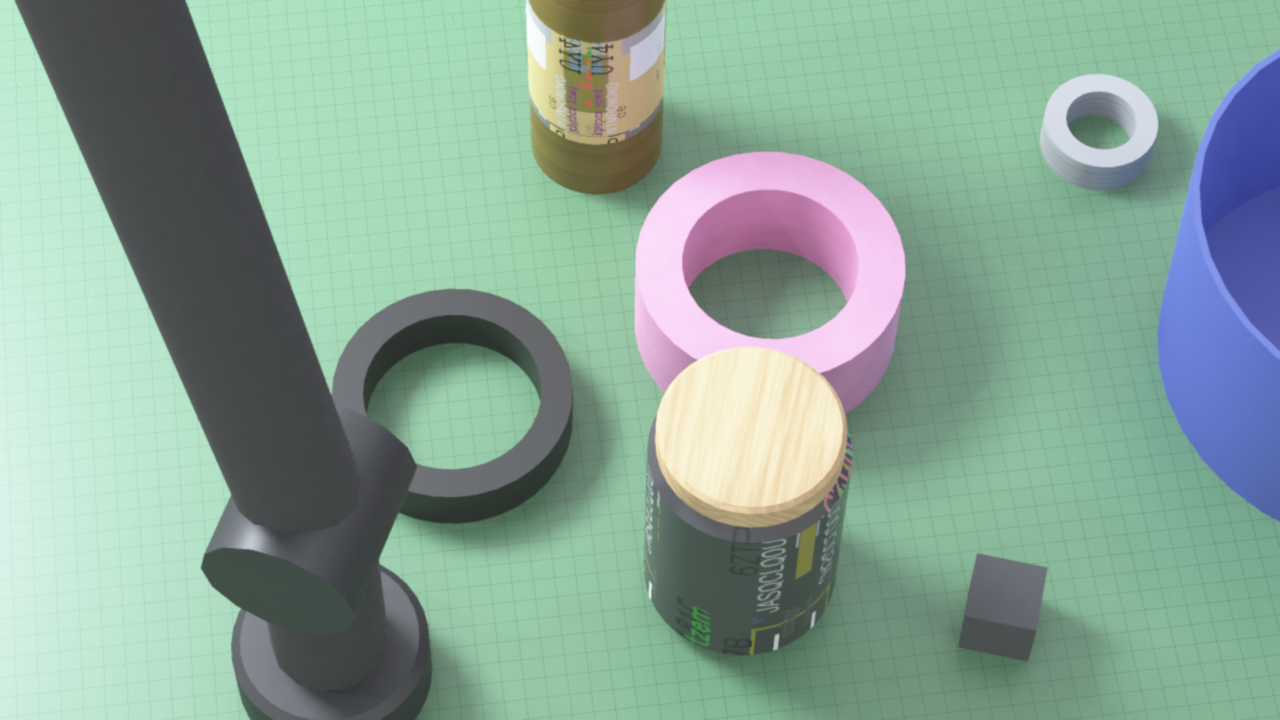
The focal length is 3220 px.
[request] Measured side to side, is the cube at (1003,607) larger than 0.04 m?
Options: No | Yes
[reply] No
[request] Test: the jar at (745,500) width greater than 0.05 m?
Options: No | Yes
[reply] Yes
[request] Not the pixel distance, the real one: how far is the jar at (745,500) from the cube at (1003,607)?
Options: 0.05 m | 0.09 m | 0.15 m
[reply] 0.15 m
